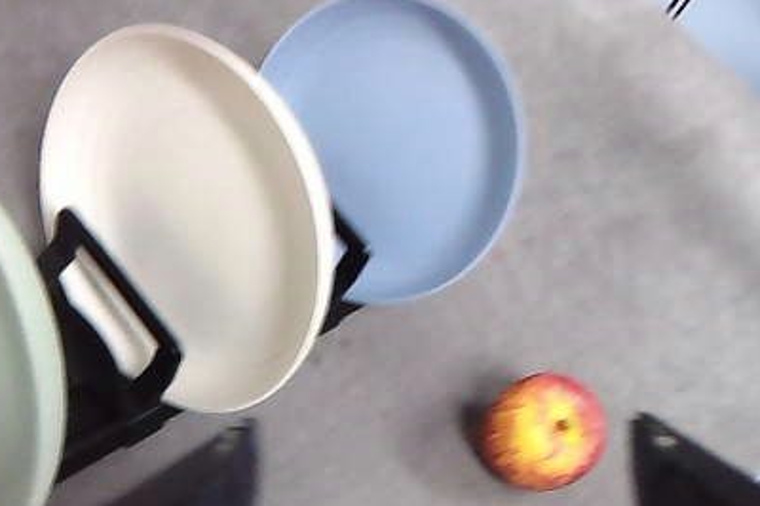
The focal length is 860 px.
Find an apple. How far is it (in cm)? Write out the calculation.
Pixel: (542, 430)
Opposite edges: (501, 476), (587, 390)
Apparent size = √((587 − 501)² + (476 − 390)²) = 122 px
Real size ≈ 7.6 cm
Depth = focal length × real size / apparent size = 860 × 7.6 / 122 = 53.6 cm
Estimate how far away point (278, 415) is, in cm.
52.7
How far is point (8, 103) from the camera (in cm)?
57.5
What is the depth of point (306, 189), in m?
0.396
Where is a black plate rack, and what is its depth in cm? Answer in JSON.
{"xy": [116, 411], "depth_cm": 47.1}
